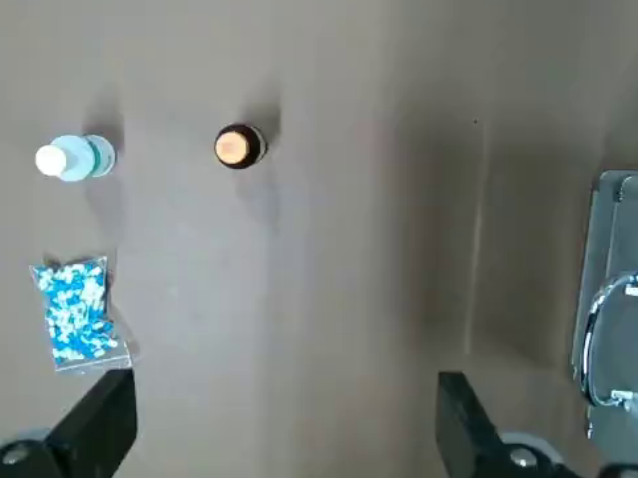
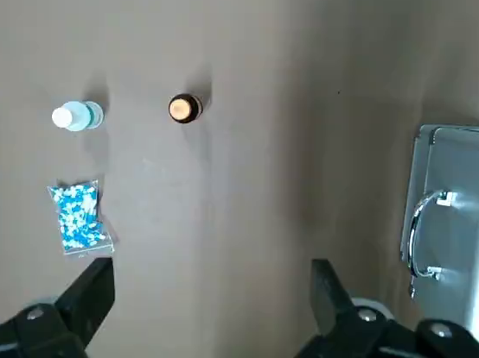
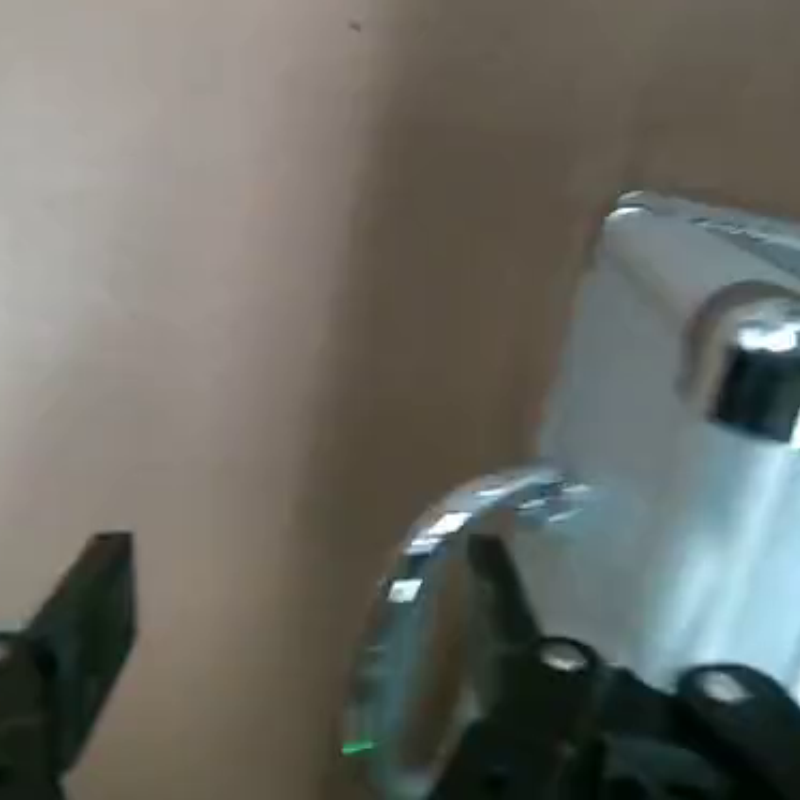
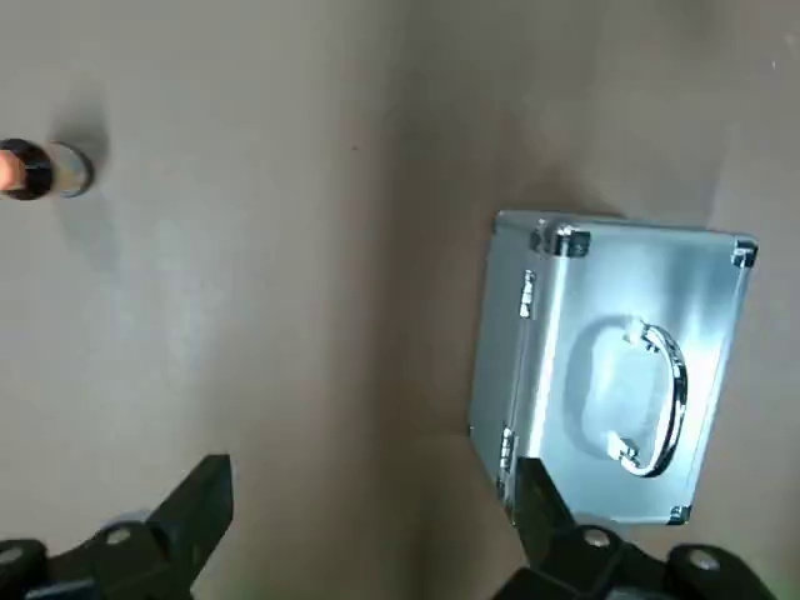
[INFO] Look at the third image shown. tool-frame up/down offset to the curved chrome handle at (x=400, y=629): down by 44 mm
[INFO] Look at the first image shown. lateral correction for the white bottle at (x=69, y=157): left by 232 mm
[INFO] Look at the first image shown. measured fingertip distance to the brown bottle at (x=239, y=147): 343 mm
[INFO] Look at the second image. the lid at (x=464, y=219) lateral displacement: right by 258 mm
